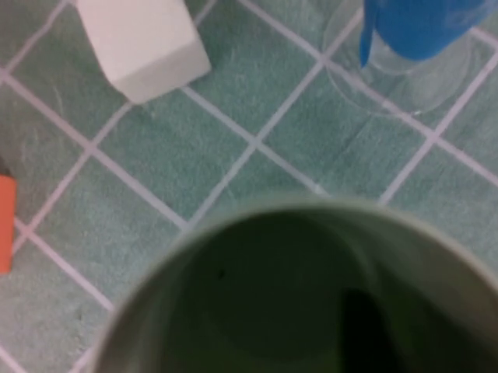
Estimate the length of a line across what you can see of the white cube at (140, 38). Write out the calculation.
Physical size ≈ 3.8 cm
Endpoints: (97, 57), (191, 17)
Size in pixels = √((191 − 97)² + (57 − 17)²) = 102 px
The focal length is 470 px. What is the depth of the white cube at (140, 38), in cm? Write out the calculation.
Depth = focal length × physical size / size in pixels = 470 × 3.8 / 102 = 17.5 cm
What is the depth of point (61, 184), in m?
0.202
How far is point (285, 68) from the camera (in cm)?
19.9
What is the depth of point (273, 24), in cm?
20.2
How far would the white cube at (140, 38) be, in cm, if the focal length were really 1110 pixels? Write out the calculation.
Depth = focal length × physical size / size in pixels = 1110 × 3.8 / 102 = 41.4 cm
